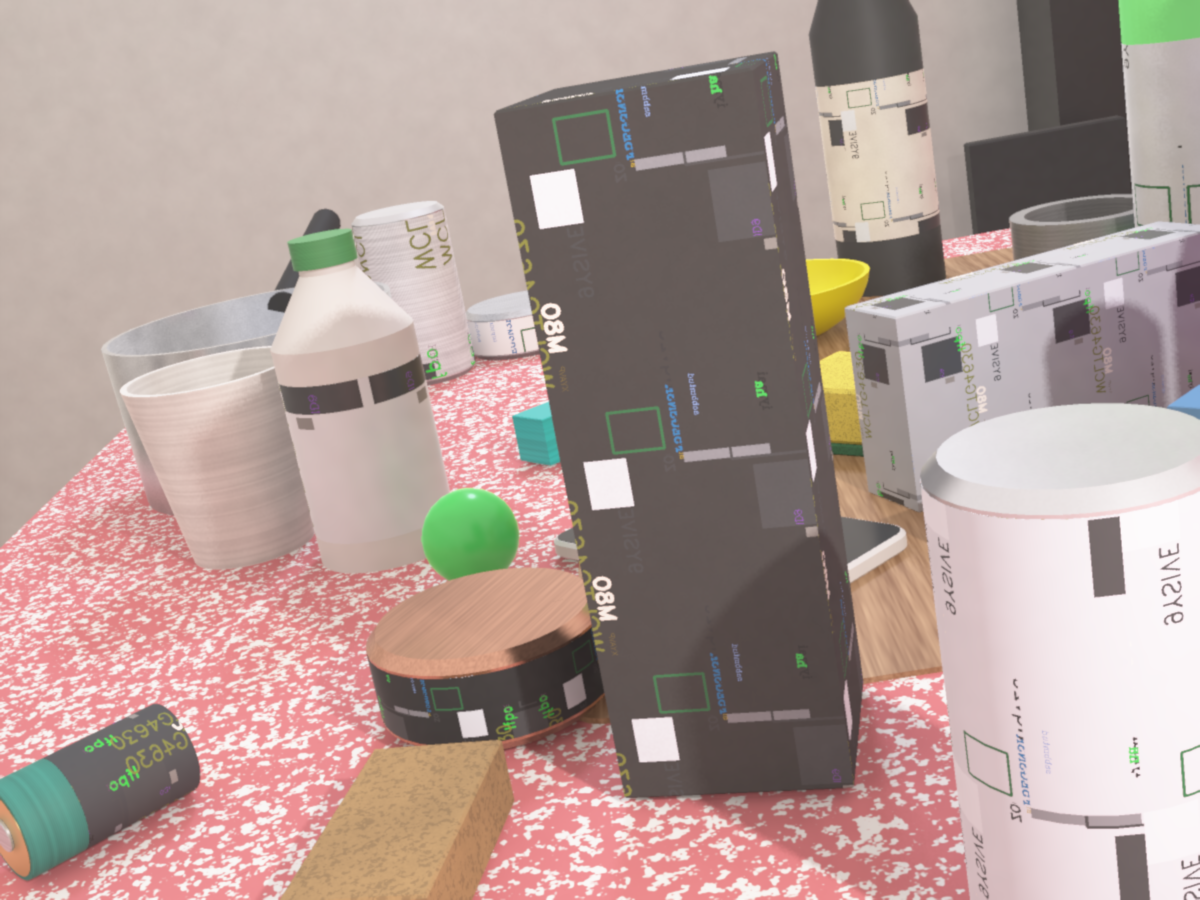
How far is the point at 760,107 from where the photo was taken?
0.383m

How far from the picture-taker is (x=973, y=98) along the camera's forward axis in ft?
11.256

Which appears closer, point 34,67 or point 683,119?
point 683,119

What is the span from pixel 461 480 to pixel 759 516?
1.364 feet

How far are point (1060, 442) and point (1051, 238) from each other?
662 mm

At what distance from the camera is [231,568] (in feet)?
2.407

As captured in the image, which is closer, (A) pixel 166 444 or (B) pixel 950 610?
(B) pixel 950 610

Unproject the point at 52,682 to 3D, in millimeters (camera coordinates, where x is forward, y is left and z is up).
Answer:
(630, 233, -99)

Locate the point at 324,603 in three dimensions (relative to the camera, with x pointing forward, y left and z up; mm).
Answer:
(664, 124, -69)

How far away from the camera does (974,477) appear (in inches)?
12.44

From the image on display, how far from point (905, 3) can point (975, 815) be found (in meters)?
0.787

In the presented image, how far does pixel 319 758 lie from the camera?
1.697 feet

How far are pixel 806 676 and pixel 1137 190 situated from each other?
581 millimetres

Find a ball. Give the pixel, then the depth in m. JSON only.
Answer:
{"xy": [470, 534], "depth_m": 0.628}

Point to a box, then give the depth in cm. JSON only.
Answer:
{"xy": [1024, 344], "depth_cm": 63.9}

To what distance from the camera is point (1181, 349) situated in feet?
2.211

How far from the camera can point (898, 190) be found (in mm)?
1032

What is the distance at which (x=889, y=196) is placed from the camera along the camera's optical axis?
103.3cm

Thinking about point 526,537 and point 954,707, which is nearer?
point 954,707
